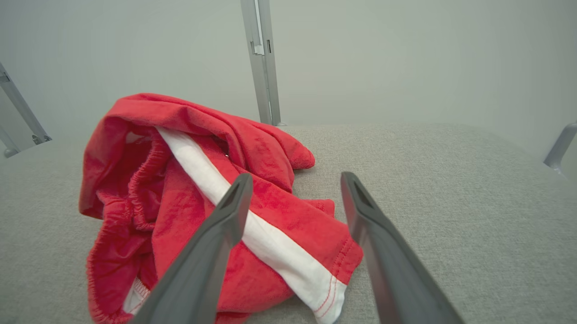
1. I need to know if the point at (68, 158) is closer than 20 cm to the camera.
no
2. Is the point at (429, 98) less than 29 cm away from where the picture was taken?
no
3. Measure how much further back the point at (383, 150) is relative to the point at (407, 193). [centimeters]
around 8.2 cm
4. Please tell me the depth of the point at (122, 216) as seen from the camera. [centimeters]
around 17.1 cm
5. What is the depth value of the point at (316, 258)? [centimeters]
around 16.1 cm
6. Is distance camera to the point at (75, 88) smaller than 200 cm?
yes
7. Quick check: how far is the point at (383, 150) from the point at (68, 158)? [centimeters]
around 56.4 cm
